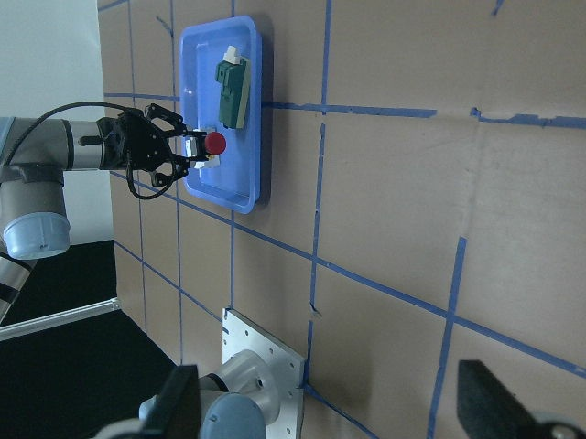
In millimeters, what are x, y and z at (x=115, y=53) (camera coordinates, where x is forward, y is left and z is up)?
(1187, 500, 464)

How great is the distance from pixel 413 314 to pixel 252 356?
0.395 metres

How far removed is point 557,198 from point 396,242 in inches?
7.90

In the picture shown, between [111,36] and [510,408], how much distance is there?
135.0cm

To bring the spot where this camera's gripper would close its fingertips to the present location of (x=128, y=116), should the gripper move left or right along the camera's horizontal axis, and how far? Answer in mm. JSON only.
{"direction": "left", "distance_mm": 255}

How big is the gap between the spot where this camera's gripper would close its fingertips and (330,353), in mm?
565

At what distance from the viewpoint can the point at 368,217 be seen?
59.8cm

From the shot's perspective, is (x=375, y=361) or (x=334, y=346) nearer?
(x=375, y=361)

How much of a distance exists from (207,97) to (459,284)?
0.611m

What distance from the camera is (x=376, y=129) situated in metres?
0.566

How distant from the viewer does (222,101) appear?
30.44 inches

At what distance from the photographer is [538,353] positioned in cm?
45.2

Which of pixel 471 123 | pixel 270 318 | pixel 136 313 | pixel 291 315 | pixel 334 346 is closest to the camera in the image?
pixel 471 123

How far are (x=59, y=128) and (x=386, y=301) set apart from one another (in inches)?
20.41

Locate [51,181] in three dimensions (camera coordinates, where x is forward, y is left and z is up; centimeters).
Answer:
(58.2, 33.3, 5.2)

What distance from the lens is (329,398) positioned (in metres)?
0.720

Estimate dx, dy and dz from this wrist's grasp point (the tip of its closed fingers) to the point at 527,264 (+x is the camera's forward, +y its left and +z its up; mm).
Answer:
(288, -233, 10)

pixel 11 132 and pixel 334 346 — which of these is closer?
pixel 11 132

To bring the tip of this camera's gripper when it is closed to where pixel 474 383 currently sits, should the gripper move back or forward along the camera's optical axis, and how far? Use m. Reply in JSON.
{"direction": "back", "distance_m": 0.028}

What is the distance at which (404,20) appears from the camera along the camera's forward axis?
20.17 inches

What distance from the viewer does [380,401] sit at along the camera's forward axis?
63.4 cm

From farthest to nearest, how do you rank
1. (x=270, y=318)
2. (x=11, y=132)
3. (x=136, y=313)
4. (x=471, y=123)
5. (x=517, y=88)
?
(x=136, y=313), (x=270, y=318), (x=11, y=132), (x=471, y=123), (x=517, y=88)

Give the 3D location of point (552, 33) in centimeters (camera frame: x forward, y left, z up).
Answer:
(39.9, -24.3, 17.6)

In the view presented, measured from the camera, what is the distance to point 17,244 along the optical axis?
1.810ft

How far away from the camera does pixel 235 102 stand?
2.480ft

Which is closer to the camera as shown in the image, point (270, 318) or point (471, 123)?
point (471, 123)

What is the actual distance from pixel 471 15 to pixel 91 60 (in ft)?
6.041
